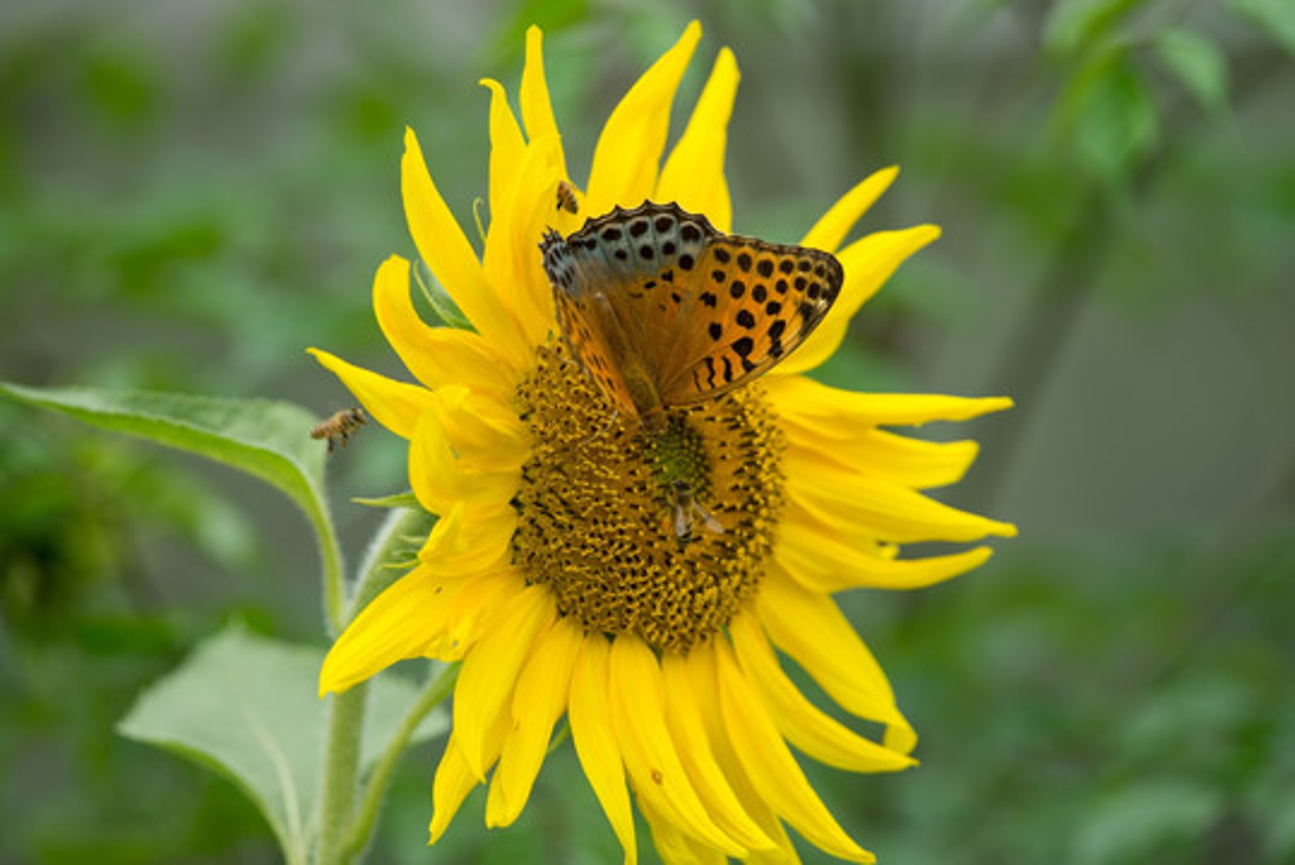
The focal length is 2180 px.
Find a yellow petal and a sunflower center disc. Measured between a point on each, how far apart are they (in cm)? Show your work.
Yellow petal: pixel (873, 404), depth ≈ 50.3 cm
Sunflower center disc: pixel (645, 508), depth ≈ 48.4 cm
Difference across the image ≈ 5.8 cm
Depth difference = 50.3 − 48.4 = 1.9 cm
Distance = √(difference across the image² + depth difference²) = √(5.8² + 1.9²) = 6.1 cm
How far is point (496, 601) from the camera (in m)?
0.464
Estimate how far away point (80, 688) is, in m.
0.625
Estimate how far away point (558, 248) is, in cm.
44.9
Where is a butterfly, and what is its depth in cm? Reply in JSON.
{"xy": [681, 306], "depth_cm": 46.0}
